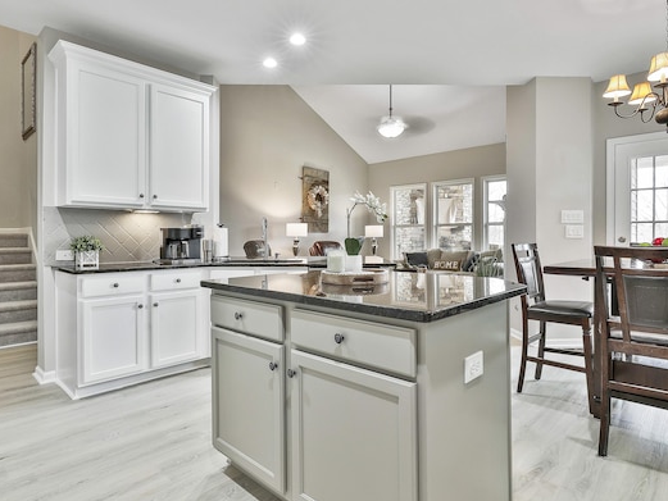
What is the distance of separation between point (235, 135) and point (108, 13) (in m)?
3.75

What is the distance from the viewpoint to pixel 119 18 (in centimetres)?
298

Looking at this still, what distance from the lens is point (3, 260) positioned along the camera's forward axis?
4899 mm

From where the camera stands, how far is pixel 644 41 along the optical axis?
11.4 ft

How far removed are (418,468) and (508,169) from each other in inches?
160

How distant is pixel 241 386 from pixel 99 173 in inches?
86.9

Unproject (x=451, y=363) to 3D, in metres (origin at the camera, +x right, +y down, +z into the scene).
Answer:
(0.37, 0.35, 1.32)

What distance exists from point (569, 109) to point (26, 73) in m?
6.09

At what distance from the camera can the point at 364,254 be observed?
918 centimetres

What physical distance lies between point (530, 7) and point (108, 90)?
123 inches

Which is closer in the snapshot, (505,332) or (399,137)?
(505,332)

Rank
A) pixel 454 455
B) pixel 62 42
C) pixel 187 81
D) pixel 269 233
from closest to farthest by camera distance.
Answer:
pixel 454 455 < pixel 62 42 < pixel 187 81 < pixel 269 233

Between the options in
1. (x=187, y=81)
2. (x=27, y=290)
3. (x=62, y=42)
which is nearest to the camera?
(x=62, y=42)

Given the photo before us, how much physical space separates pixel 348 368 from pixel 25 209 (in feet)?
19.9

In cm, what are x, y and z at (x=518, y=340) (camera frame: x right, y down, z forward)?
(195, 95, 450)

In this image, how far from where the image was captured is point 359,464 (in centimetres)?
137

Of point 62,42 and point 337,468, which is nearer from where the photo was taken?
point 337,468

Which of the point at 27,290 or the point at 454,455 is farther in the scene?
the point at 27,290

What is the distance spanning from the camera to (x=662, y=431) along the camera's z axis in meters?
2.45

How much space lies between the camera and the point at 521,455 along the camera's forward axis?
2176 mm

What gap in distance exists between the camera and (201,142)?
3.74 m

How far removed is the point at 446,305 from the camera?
1.27 metres

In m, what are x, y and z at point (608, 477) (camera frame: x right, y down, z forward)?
(1.26, 1.05, 1.98)
